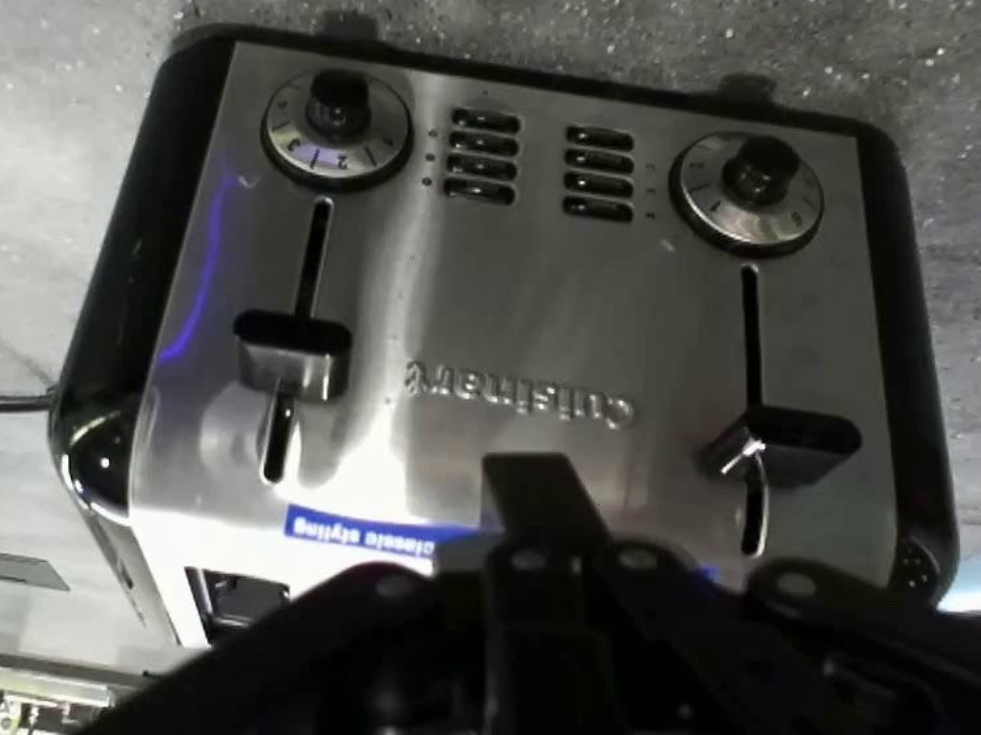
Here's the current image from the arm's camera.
- If a pointer landed on the numbered dial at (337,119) when it was meant for the black knob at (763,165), which direction would correct it, right or left?
- Right
- Which of the black knob or the numbered dial would a compact lightbox less easily hold for photographing?
- The numbered dial
- Which would take fewer copies to span the length of a table: the black knob or the numbered dial?
- The numbered dial
- Would shifting the numbered dial a little to the left in the picture bring it closer to the black knob there?
- No
